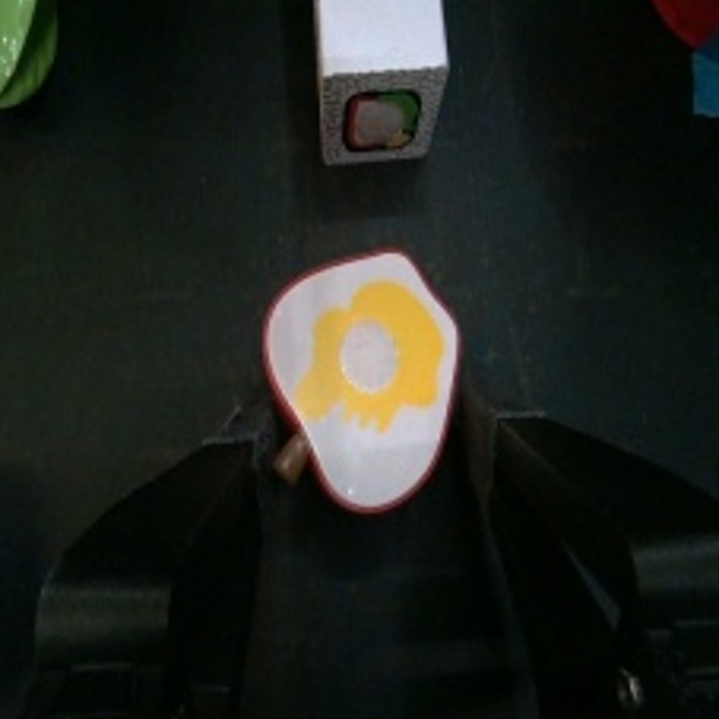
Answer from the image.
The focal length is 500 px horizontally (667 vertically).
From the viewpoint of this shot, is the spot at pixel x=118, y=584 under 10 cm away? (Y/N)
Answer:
Y
